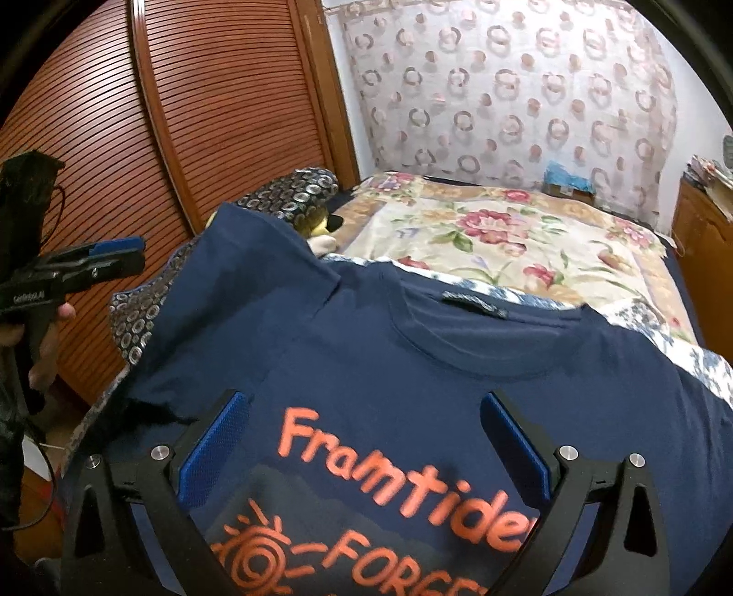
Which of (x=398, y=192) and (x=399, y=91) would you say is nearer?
(x=398, y=192)

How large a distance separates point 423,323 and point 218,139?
0.90 m

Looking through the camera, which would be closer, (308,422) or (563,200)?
(308,422)

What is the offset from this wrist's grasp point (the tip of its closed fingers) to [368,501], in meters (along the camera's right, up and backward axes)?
(0.002, -0.068, -0.006)

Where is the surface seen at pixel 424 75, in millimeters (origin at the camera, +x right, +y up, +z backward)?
(390, 1535, -1313)

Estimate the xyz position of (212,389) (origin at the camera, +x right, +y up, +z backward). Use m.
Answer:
(-0.123, -0.060, -0.203)

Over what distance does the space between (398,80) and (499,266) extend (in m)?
1.62

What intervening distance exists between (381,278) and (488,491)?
202 millimetres

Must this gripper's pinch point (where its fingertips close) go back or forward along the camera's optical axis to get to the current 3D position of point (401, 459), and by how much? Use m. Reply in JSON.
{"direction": "forward", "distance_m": 0.021}

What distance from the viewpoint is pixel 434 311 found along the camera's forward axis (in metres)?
0.23

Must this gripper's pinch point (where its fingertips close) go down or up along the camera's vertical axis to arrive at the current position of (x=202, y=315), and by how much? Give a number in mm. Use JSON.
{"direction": "up", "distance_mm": 36}

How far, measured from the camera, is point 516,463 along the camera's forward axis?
0.245ft

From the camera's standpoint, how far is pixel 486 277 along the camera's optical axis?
2.139 ft

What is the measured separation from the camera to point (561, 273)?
2.013 feet

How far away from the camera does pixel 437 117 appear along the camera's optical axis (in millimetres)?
1485

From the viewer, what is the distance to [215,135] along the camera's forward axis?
2.241ft

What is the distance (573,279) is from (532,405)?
0.63 meters

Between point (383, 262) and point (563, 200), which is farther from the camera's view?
point (563, 200)

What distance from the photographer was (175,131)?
1.858 ft

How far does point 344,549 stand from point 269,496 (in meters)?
0.06

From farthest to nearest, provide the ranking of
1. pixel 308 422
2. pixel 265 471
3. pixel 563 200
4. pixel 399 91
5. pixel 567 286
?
pixel 399 91 > pixel 563 200 > pixel 567 286 > pixel 308 422 > pixel 265 471

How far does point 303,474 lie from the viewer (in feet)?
0.50

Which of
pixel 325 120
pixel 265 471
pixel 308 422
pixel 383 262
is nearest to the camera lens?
pixel 265 471

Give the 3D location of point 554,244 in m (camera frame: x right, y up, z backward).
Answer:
(0.588, 0.217, -0.716)

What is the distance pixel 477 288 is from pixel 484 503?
0.603 ft

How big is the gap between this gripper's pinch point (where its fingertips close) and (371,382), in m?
0.07

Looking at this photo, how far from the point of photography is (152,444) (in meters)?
0.18
